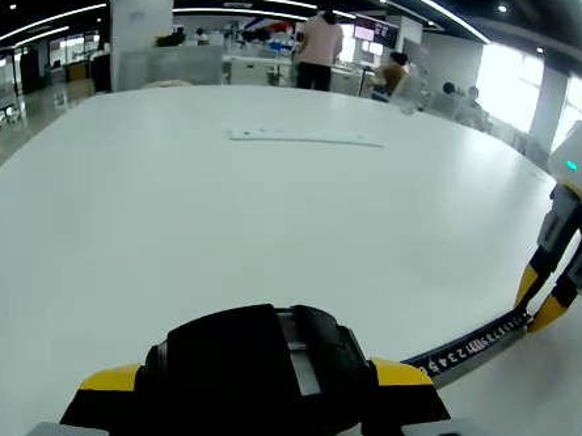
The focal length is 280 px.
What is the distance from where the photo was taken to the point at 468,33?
4.180 metres

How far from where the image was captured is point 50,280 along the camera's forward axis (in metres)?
0.155

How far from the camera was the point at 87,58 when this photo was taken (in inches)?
150.62

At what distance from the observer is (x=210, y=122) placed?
19.74 inches

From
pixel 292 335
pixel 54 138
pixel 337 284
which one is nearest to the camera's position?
pixel 292 335

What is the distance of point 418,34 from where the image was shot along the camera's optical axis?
5407mm

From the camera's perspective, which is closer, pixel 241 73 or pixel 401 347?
pixel 401 347

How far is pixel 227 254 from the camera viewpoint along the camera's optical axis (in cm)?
21.6

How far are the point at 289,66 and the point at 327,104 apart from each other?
251.6cm

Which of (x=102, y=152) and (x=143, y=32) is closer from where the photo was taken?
(x=102, y=152)

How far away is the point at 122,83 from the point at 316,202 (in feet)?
3.475

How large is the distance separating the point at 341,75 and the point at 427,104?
124.4 centimetres

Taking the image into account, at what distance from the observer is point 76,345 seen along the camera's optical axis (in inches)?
4.85

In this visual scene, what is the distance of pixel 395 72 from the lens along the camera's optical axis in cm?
263.5

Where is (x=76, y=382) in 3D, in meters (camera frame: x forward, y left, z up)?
(0.104, 0.122, -0.095)

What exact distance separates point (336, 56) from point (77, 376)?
325.2 cm

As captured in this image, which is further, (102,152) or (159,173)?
(102,152)

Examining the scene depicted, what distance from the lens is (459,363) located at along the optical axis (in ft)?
0.482

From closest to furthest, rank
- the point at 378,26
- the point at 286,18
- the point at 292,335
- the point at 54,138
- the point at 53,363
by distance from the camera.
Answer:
the point at 292,335 < the point at 53,363 < the point at 54,138 < the point at 378,26 < the point at 286,18

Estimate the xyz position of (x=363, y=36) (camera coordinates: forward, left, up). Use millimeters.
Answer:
(3114, -1029, 2464)

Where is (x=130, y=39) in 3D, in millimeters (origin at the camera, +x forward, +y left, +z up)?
(3813, 2895, 3419)

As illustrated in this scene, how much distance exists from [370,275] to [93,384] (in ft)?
0.671

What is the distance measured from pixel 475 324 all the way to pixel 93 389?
257 millimetres
